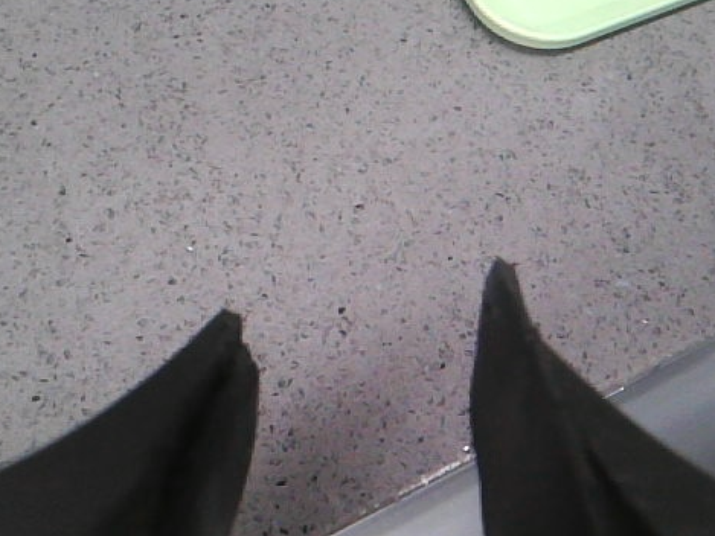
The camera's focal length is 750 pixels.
Depth-wise, which is further back, the surface at (514, 492) or the surface at (150, 64)? Answer in JSON. Answer: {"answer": "surface at (150, 64)"}
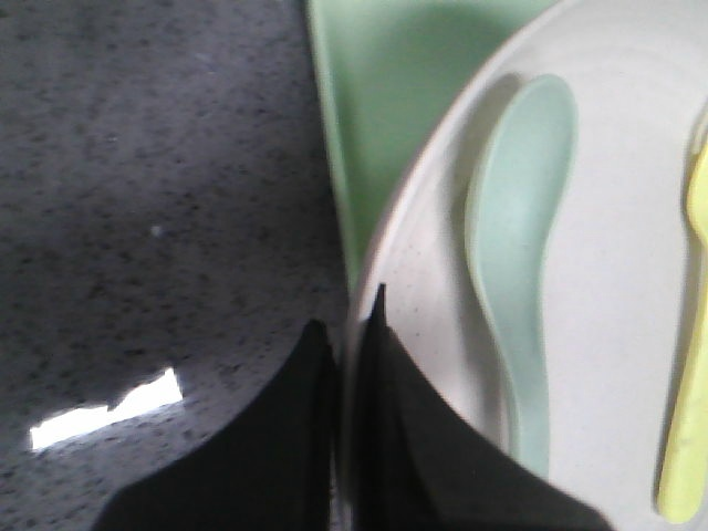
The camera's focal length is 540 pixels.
Depth-wise, which is further back, the surface at (282, 144) or the surface at (85, 443)? Answer in JSON. Answer: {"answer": "surface at (282, 144)"}
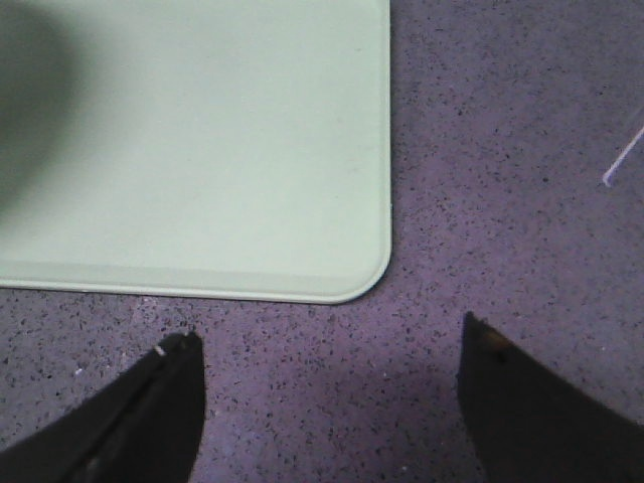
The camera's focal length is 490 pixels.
Depth-wise, which is further back, the surface at (370, 73) or the surface at (120, 389)? Answer in JSON. Answer: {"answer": "surface at (370, 73)"}
